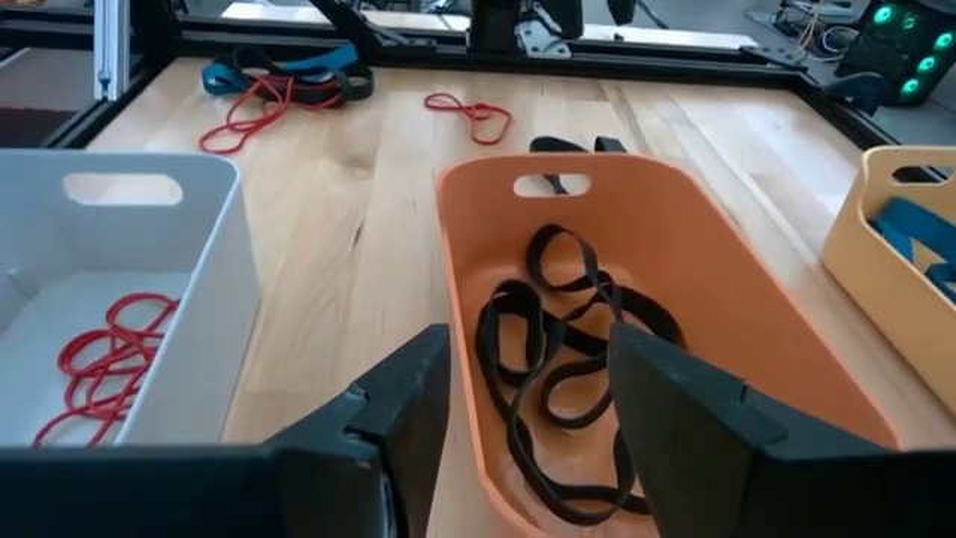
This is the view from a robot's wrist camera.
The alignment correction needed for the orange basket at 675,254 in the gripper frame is 104 millimeters to the right and 36 millimeters down.
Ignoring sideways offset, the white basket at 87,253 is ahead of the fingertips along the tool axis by 167 millimeters.
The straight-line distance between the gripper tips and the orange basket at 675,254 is 202 millimeters.
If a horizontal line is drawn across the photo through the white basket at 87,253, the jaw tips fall below it.
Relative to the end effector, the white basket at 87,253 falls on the left.
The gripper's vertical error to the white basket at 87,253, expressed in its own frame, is 34 millimeters down.
